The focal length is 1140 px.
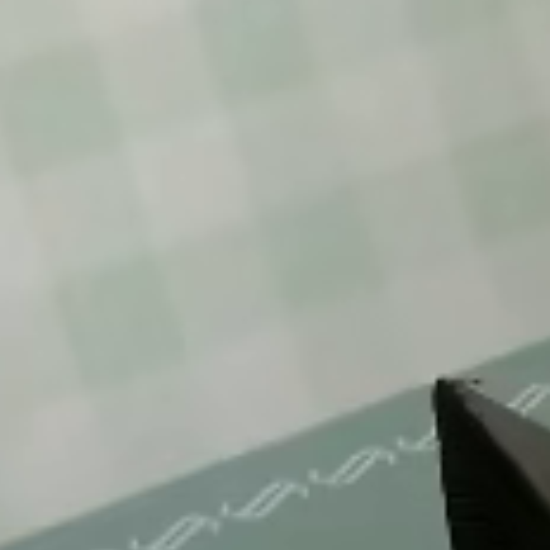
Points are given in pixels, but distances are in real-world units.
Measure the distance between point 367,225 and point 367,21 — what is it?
0.247ft

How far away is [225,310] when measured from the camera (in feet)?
1.35

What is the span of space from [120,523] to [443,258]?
0.499 ft

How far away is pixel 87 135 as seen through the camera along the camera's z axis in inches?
15.84

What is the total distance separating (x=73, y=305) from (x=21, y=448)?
0.05 metres

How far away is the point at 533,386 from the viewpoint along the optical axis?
43.3 centimetres

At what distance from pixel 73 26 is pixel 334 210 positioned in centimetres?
11.5

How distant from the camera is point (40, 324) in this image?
40.1 cm

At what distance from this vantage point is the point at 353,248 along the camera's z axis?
16.55 inches

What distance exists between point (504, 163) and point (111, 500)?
0.625 feet

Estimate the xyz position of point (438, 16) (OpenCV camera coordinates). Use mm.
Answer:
(61, -96, 423)

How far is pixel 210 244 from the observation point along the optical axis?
411 mm

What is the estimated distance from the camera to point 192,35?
16.06 inches

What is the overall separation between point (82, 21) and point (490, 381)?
0.655 feet

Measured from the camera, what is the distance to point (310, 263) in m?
0.42

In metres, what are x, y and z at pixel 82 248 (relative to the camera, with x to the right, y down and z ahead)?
(-0.068, -0.009, 0.403)

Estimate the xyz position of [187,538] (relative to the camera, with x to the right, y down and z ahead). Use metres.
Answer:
(-0.031, 0.094, 0.409)

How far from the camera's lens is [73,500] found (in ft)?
1.32
